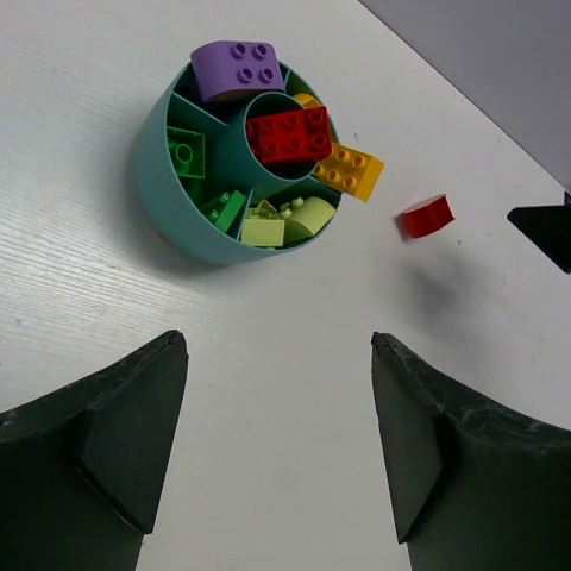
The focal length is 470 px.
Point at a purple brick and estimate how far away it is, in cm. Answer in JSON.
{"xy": [233, 70], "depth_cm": 29.5}
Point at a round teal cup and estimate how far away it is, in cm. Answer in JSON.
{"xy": [233, 169], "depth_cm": 31.8}
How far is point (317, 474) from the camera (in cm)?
44.3
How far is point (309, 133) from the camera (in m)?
0.31
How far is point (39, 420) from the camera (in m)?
0.08
